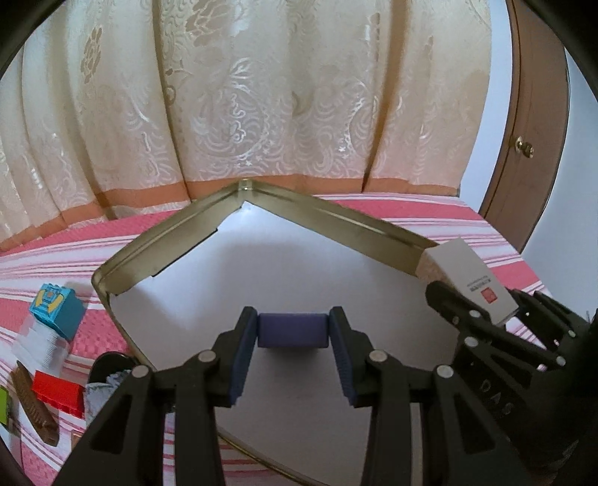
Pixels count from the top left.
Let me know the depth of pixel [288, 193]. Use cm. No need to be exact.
24 centimeters
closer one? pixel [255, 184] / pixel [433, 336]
pixel [433, 336]
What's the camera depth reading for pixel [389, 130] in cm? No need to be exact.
27 centimeters
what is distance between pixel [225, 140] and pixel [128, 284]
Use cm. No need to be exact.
20 centimeters
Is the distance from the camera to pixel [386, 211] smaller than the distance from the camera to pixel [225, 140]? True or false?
false
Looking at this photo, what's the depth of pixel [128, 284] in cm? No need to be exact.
16 centimeters
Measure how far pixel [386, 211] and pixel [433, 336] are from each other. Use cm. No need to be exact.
22 centimeters
